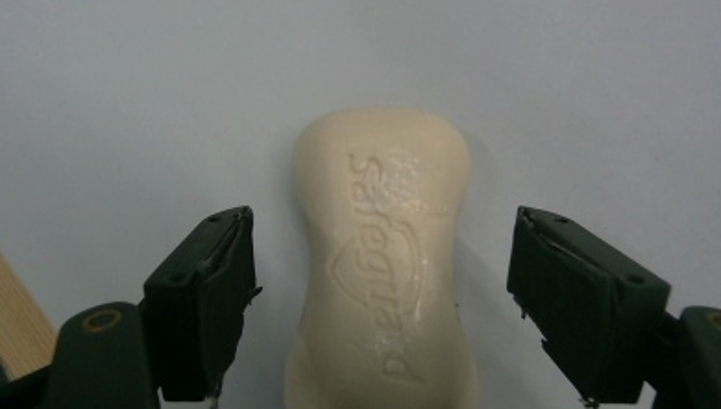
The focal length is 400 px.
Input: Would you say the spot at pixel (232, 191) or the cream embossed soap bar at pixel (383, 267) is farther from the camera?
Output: The spot at pixel (232, 191).
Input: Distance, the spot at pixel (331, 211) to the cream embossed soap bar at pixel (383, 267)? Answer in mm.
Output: About 20 mm.
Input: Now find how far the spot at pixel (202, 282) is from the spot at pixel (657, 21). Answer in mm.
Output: About 173 mm.
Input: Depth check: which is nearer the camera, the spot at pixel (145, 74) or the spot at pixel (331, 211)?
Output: The spot at pixel (331, 211).
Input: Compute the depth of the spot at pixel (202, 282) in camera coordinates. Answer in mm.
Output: About 66 mm.
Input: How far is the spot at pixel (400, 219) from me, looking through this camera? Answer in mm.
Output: About 104 mm.
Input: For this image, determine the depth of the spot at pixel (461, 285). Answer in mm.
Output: About 130 mm.
